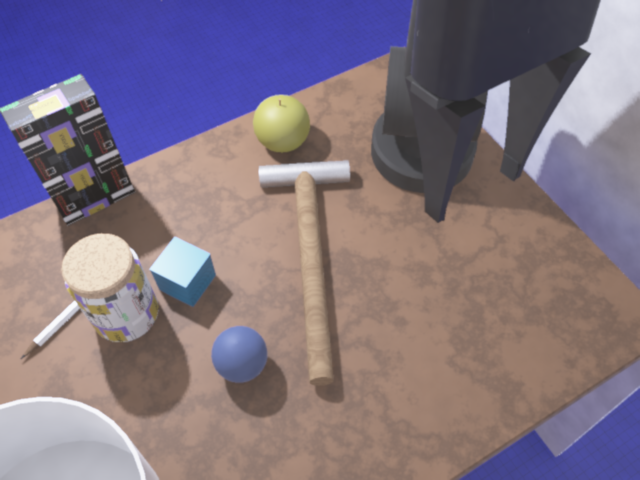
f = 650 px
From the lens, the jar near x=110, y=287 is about 24.1 inches away.
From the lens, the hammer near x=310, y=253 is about 28.9 inches away.
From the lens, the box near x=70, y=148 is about 27.6 inches away.
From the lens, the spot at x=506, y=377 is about 26.8 inches away.
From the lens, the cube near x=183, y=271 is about 27.4 inches away.
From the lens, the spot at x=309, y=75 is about 71.5 inches away.
